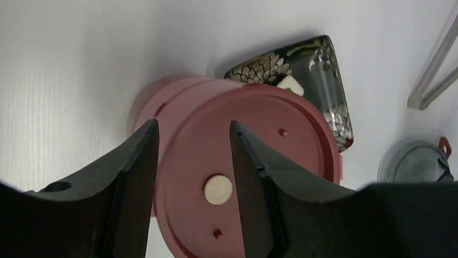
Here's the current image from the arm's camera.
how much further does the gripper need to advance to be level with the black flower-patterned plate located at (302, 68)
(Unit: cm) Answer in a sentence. Along the gripper's pointing direction, the black flower-patterned plate located at (302, 68) lies ahead of the fingertips by 25.2 cm.
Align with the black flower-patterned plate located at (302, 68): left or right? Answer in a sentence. Relative to the end effector, the black flower-patterned plate located at (302, 68) falls on the right.
